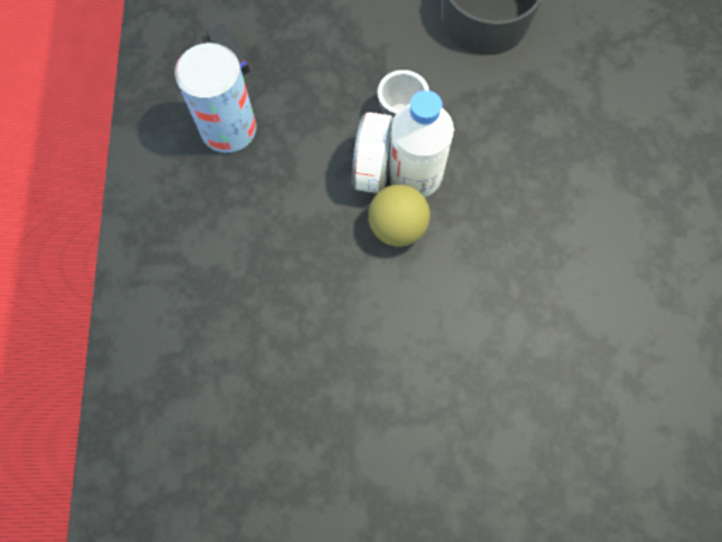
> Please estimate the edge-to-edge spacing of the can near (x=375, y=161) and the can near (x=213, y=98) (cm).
13
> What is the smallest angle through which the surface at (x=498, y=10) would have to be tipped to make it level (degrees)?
0
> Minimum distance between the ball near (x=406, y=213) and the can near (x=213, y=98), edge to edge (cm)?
17
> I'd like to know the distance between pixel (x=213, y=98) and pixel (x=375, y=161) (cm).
18
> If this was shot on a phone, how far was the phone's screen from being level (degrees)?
19
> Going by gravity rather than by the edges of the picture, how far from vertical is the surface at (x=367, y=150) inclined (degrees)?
64
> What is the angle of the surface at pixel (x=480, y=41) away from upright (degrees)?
5
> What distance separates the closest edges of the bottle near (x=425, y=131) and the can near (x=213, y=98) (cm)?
16
